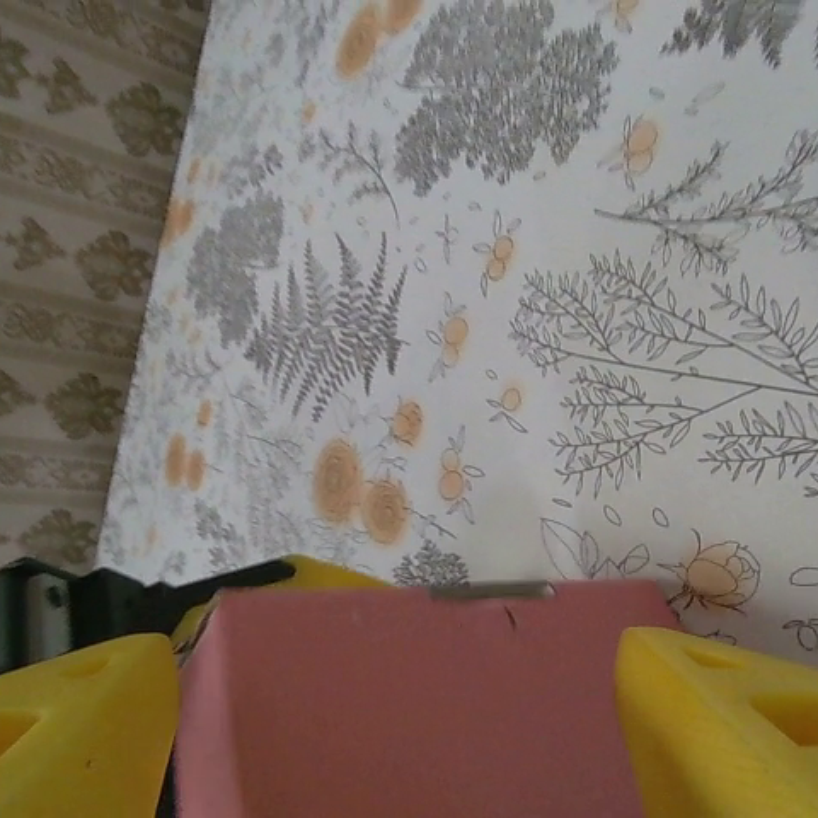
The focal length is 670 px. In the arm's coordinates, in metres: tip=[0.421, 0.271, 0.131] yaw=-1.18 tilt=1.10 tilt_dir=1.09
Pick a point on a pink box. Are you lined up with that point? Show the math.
Pink box: pixel (385, 702)
Going straight down, the gripper lands at: (765, 635)
Error right in the image ≈ -0.021 m
Error up in the image ≈ -0.009 m
Image right, in the arm's axes = (cos(yaw), sin(yaw)) = (cos(-1.18), sin(-1.18)) = (0.381, -0.925)
Image up, in the arm's axes = (-sin(yaw), cos(yaw)) = (0.925, 0.381)
Move = error right × image right + error up × image up = -0.021 × (0.381, -0.925) + (-0.009) × (0.925, 0.381) = (-0.016, 0.016) m
Target = tip + move = (0.421, 0.271) + (-0.016, 0.016) = (0.405, 0.287) m
Length of the move = √((-0.016)² + 0.016²) = 0.023 m
Lined up (within 0.02 m)? 0.023 ≥ 0.02, so no
